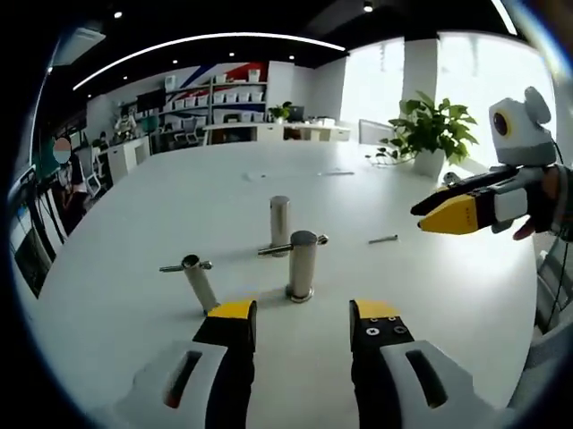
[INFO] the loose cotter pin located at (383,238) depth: 10 inches
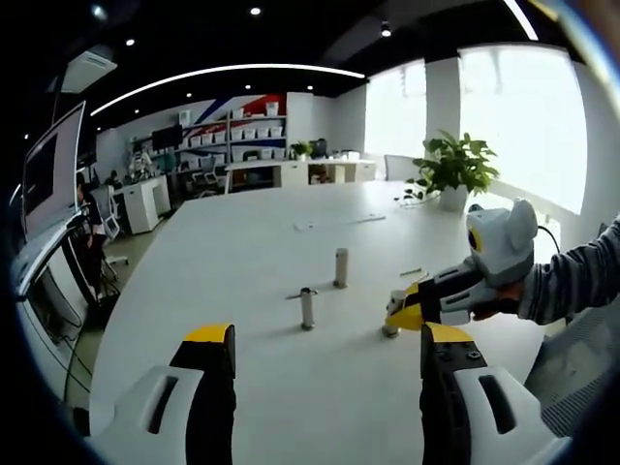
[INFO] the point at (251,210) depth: 28 inches
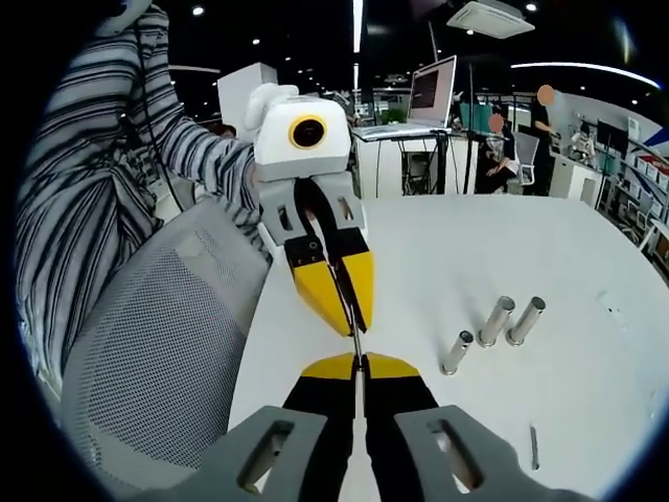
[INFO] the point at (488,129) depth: 50 inches
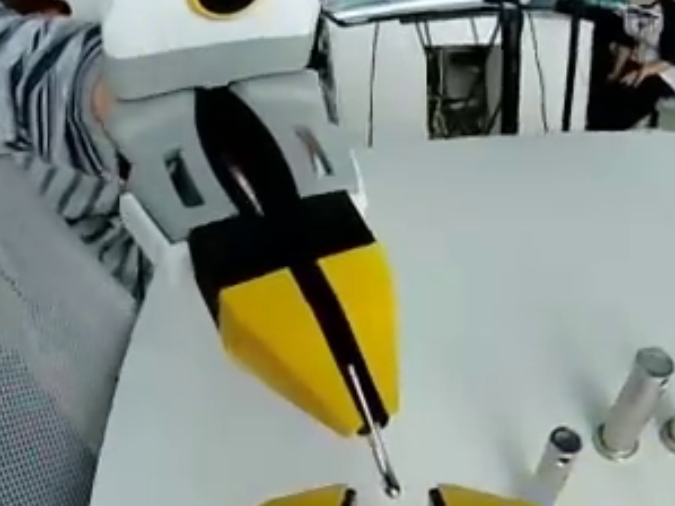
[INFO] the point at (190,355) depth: 12 inches
